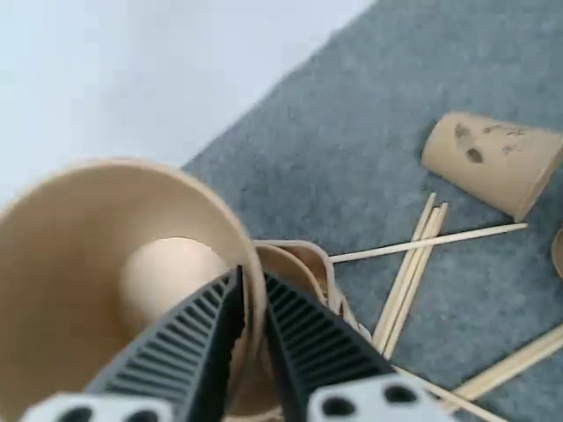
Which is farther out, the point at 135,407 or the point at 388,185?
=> the point at 388,185
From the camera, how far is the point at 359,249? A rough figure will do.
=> ~36 cm
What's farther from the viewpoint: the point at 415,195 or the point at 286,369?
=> the point at 415,195
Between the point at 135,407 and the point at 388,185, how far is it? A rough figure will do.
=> ~34 cm
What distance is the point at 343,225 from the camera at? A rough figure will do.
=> ~37 cm
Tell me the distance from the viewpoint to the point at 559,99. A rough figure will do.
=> ~38 cm
